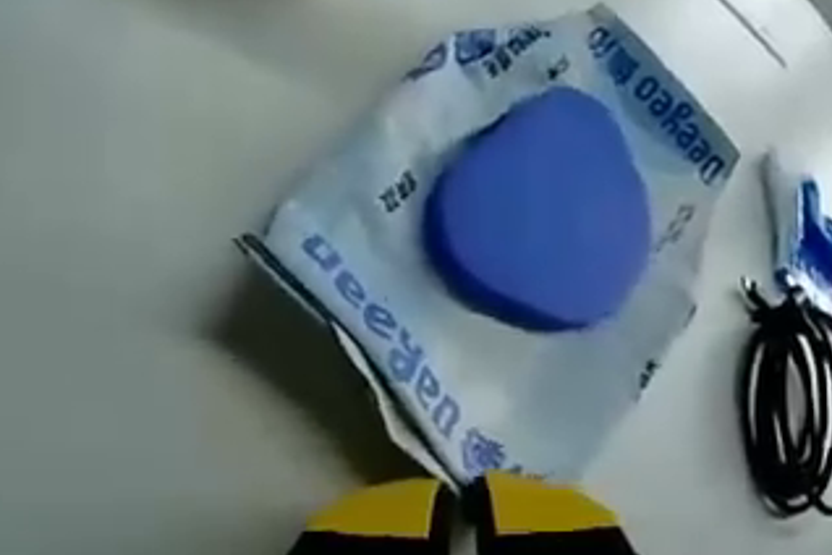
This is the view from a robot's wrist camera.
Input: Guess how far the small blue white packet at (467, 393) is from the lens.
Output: 14cm
